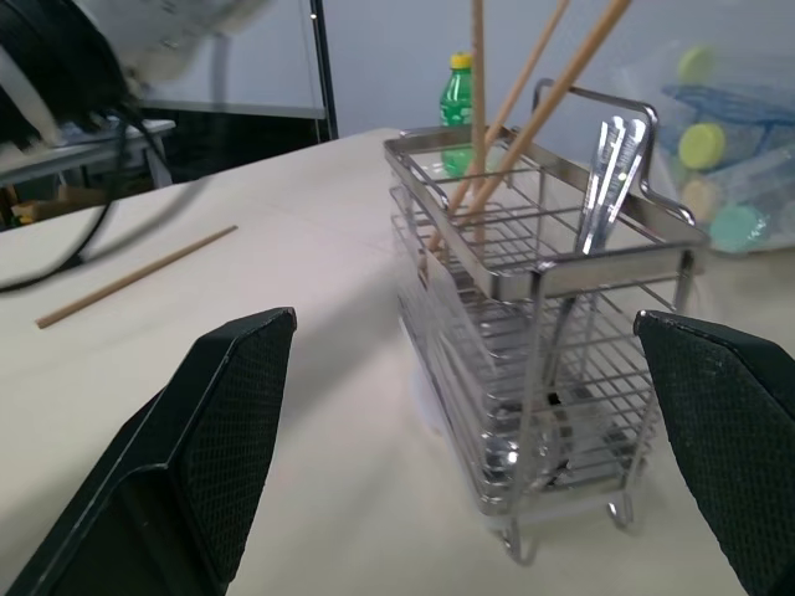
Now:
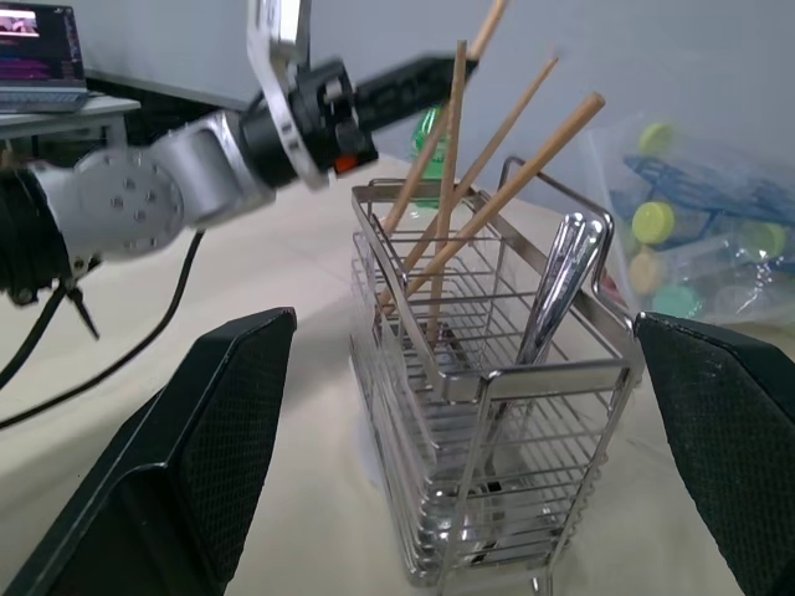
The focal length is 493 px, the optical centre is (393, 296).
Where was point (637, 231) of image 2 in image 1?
[685, 157]
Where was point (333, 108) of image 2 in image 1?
moved
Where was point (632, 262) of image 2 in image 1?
[684, 191]
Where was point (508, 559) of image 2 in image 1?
[581, 481]
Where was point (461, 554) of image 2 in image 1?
[532, 476]
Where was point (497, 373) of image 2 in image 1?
[550, 264]
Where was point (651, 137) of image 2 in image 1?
[690, 62]
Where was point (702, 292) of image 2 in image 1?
[764, 209]
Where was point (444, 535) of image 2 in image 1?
[512, 456]
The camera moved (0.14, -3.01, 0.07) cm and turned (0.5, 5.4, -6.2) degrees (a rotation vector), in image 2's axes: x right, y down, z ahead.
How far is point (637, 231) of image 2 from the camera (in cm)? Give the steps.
In image 1: (685, 157)
Lens distortion: small
With the camera's turn undone = (685, 157) rotated by (-0.5, -5.4, 6.2) degrees = (637, 197)
Disparity in y = 197 - 231 = -34 px
Pixels from centre = 197 - 296 = -99 px
Depth = (focal length × move down - pixels from centre × move ahead) / disparity = (493 × (-3.01) - (-99) × 0.07) / (-34) = (-1483.93 - (-6.93)) / (-34) = -1477 / (-34) = 43.4 cm
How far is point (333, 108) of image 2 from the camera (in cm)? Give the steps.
In image 1: it moved, so can't triangulate
Depth by eye ≈ 26.2 cm
